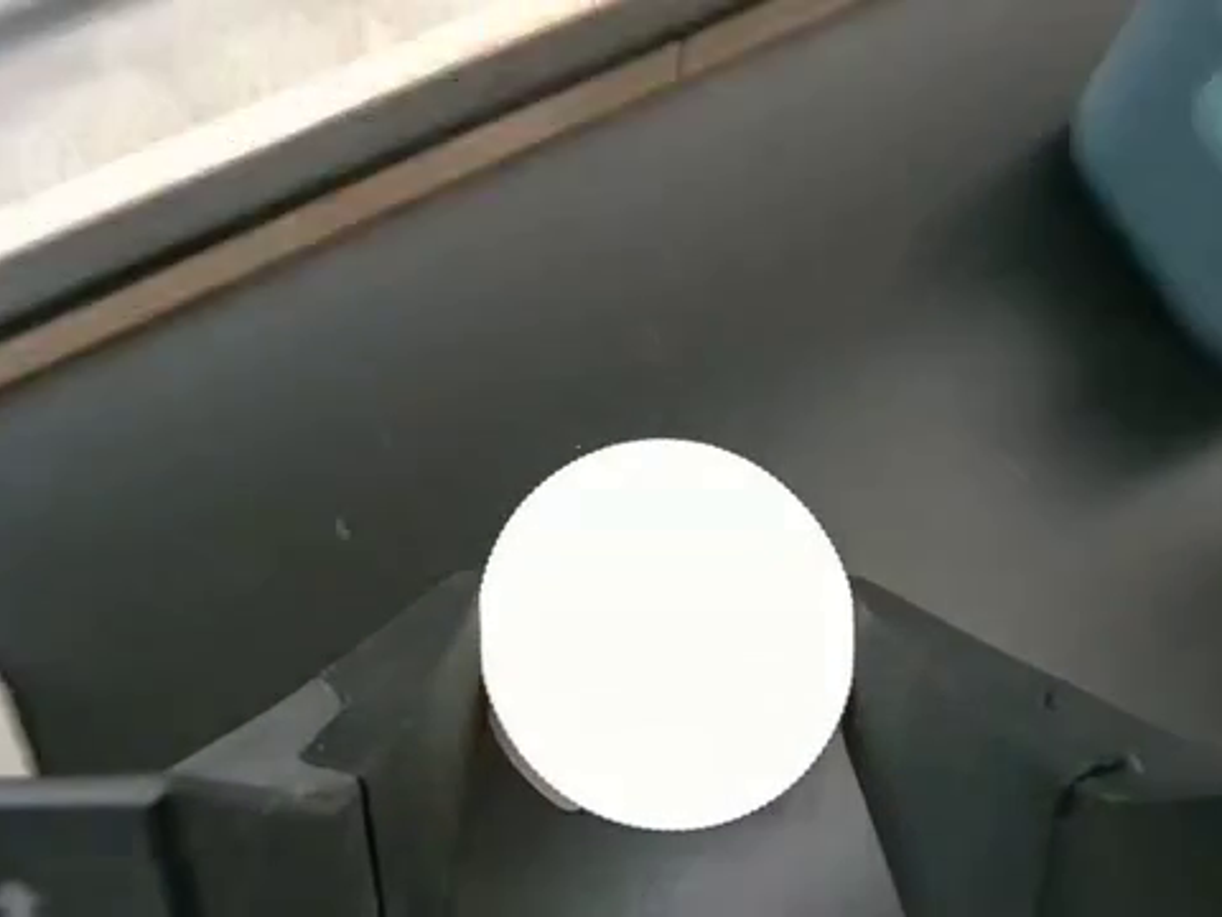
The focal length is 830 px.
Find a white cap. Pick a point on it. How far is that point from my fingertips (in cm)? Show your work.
Where the fingertips would meet: at (664, 611), depth ≈ 11.0 cm
White cap: at (668, 589), depth ≈ 9.3 cm
Forward = object depth − fingertip depth = 9.3 − 11.0 = -1.7 cm
Right of the fingertips ≈ -0.1 cm
Down from the fingertips ≈ -0.5 cm
Distance = √(forward² + right² + down²) = √((-1.7)² + (-0.1)² + (-0.5)²) = 1.8 cm
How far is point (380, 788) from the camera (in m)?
0.064
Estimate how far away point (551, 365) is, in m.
0.246
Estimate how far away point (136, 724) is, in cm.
21.1
